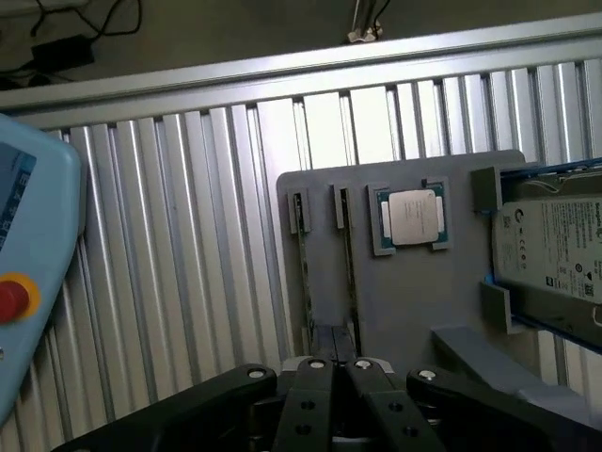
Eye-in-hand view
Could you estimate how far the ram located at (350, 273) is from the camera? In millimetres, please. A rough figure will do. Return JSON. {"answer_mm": 300}
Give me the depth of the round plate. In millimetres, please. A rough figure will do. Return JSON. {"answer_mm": null}
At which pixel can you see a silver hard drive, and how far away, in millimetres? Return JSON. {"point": [556, 250], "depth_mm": 228}
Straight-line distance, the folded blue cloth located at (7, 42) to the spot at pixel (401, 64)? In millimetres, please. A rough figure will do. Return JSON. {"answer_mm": null}
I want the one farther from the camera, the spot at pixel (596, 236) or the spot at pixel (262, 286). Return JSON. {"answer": "spot at pixel (262, 286)"}
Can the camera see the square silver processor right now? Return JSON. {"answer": true}
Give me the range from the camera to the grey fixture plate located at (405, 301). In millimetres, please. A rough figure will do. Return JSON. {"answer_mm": 310}
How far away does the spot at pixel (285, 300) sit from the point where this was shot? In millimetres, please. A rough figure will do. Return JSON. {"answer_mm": 316}
